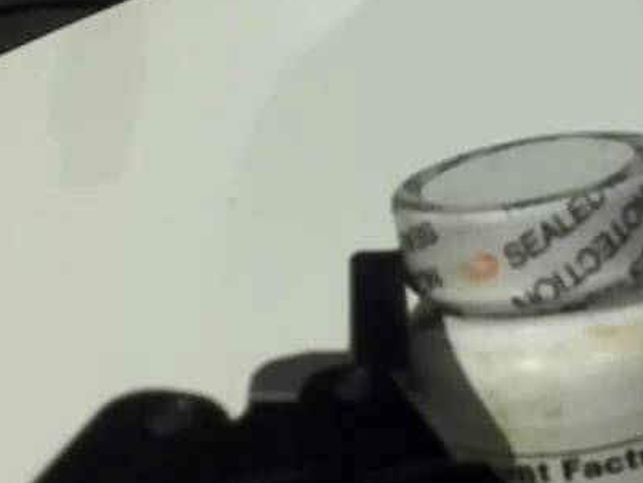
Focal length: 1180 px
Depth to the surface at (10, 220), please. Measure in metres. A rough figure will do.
0.30

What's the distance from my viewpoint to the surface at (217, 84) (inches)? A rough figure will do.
12

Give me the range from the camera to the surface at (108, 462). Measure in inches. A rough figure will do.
4

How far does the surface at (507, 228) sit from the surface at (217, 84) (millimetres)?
168

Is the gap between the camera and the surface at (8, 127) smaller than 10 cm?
no

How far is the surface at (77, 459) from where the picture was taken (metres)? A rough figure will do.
0.11

